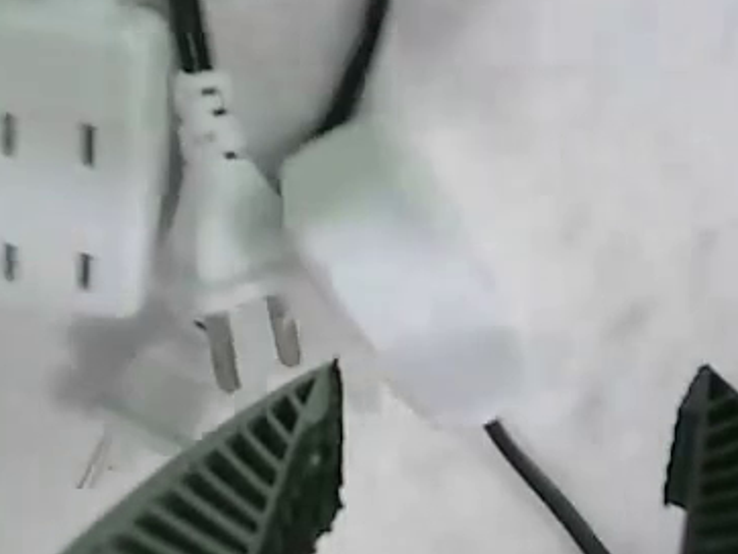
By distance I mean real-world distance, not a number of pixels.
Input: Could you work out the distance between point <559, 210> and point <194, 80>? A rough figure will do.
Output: That's roughly 3 inches.
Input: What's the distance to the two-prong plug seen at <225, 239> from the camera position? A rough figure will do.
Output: Approximately 6 inches.
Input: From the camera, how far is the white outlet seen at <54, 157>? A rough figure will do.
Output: 6 inches, roughly.
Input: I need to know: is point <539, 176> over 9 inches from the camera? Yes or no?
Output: No
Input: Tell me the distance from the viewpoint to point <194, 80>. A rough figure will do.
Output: 6 inches or so.
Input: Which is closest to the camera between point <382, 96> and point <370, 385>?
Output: It's point <382, 96>.
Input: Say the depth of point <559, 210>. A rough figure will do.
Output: Approximately 7 inches.
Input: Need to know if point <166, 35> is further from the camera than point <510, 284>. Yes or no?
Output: No
